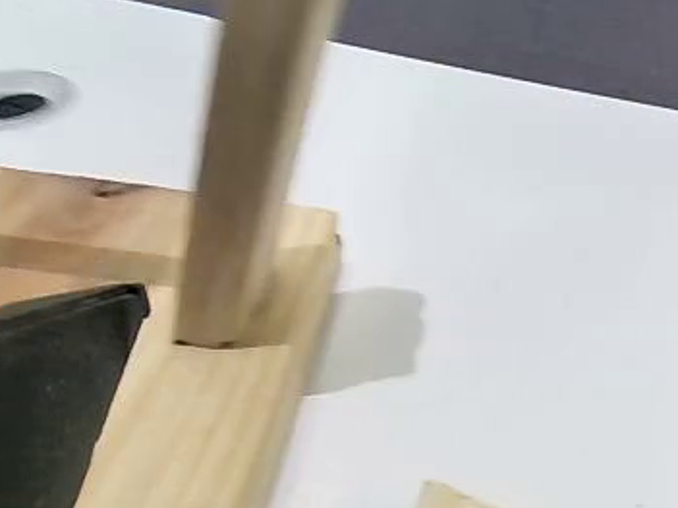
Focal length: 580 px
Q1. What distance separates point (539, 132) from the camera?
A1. Approximately 30.7 cm.

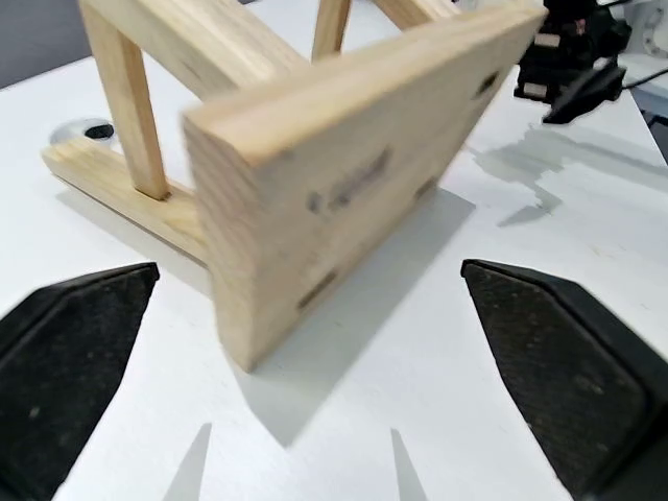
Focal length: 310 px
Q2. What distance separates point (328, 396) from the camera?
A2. Approximately 17.1 cm.

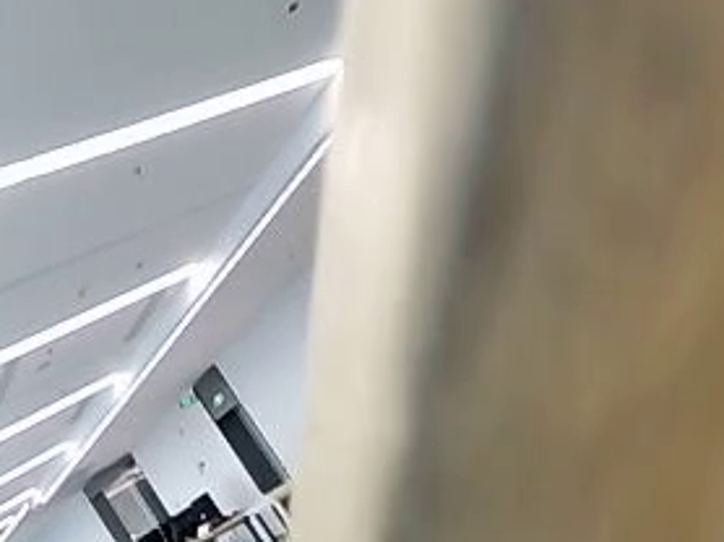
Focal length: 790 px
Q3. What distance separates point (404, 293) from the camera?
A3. Approximately 4.8 cm.

